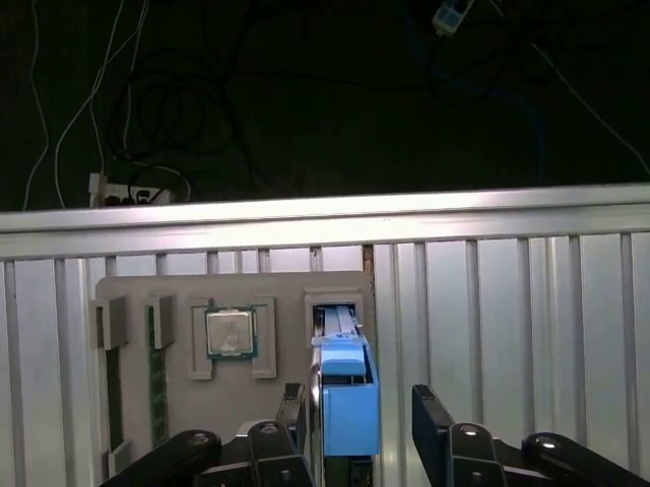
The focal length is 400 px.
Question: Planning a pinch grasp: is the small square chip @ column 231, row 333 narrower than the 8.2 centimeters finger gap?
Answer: Yep.

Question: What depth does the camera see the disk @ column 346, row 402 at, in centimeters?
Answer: Close to 15.0 centimeters.

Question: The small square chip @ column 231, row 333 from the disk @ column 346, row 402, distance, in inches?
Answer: About 6.3 inches.

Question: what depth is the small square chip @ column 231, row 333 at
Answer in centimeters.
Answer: Estimated at 28.9 centimeters.

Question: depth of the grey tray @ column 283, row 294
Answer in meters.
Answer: It's 0.300 meters away.

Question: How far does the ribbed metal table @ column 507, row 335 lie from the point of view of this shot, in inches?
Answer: I'd estimate 12.2 inches.

